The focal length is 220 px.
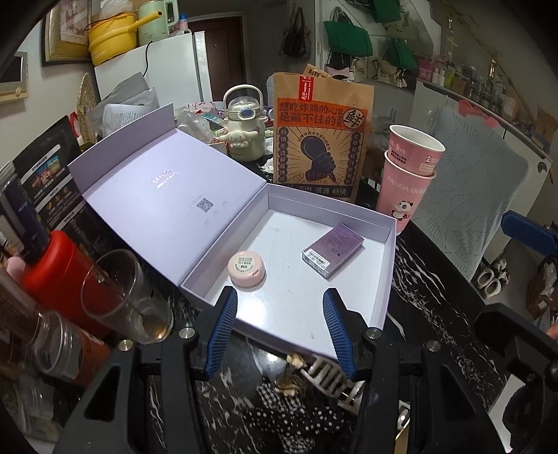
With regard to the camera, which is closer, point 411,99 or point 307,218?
point 307,218

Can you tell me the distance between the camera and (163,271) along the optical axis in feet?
0.73

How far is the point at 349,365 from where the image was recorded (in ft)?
0.22

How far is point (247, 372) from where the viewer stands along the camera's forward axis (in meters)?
0.21

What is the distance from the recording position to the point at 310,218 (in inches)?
14.39

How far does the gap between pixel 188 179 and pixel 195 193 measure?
31 millimetres

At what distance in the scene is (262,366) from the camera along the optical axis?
21.4cm

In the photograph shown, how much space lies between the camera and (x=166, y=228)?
24.9 cm

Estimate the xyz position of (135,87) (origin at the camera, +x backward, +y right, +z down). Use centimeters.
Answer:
(-34.5, -35.5, -36.9)

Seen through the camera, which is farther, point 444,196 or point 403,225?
point 444,196

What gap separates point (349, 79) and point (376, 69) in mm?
538

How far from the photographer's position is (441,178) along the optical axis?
24.80 inches

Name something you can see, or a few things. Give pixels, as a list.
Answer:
- open lilac box (387, 265)

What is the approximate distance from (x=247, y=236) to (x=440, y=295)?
13.04 inches

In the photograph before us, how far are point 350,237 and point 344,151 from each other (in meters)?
0.14

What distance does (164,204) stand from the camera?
26.4 cm

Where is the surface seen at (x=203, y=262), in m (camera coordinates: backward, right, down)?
(-0.254, -0.093, 0.032)

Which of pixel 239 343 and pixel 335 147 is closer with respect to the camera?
pixel 239 343
